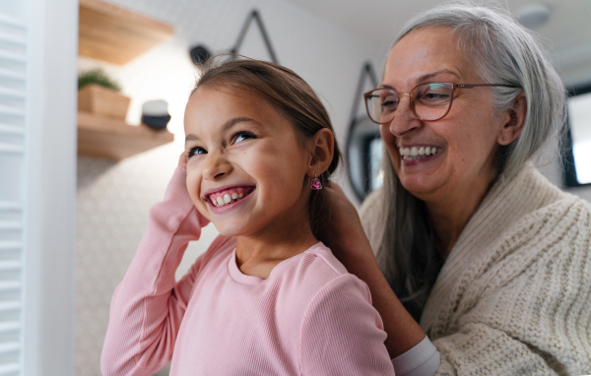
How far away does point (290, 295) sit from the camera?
43 cm

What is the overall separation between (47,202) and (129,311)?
0.18 meters

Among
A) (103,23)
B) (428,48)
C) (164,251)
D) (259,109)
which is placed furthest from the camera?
(103,23)

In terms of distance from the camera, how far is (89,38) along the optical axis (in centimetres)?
83

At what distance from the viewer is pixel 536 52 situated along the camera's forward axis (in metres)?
0.70

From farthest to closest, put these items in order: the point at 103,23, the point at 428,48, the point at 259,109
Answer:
the point at 103,23
the point at 428,48
the point at 259,109

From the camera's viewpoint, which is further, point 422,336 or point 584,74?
point 584,74

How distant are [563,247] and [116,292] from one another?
659mm

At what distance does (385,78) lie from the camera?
738 millimetres

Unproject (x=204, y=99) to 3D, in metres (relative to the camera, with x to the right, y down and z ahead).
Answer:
(-0.11, -0.10, 0.46)

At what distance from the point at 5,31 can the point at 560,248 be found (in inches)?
31.6

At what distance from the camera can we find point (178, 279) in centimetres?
63

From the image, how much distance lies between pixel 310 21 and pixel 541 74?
419mm

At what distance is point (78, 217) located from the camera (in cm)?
73

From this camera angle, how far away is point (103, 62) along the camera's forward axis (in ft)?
2.62

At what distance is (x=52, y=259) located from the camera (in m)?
0.48

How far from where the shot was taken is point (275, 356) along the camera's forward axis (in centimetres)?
40

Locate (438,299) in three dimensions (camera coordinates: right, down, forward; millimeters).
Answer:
(251, 196, 703)

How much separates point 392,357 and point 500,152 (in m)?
0.46

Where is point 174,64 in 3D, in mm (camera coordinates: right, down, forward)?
(-227, -232, 752)

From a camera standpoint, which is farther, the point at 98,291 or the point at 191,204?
the point at 98,291

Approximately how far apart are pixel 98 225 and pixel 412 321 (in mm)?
546
